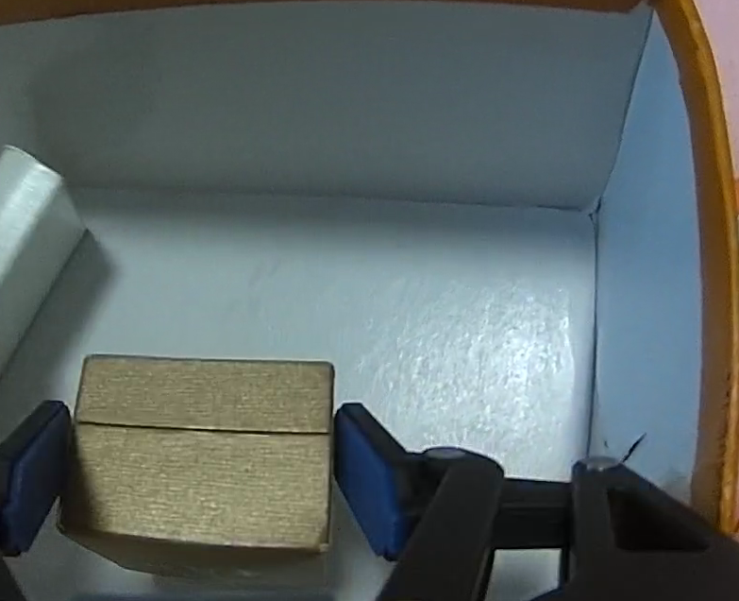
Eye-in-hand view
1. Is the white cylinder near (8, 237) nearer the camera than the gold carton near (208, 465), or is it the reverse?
the gold carton
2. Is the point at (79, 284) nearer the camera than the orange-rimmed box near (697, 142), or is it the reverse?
the orange-rimmed box near (697, 142)
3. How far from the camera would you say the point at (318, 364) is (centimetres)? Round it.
approx. 14cm
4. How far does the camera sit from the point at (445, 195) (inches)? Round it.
approx. 9in
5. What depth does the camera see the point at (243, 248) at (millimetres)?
approx. 240mm
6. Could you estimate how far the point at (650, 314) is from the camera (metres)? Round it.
approx. 0.15m
